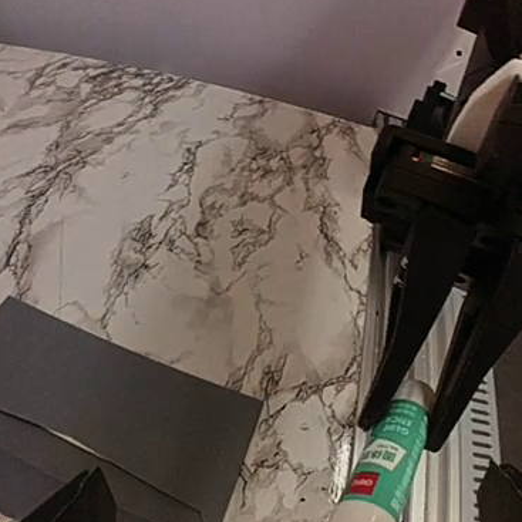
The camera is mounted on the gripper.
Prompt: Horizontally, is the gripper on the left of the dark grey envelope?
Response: no

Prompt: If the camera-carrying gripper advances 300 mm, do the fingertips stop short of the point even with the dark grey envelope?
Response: no

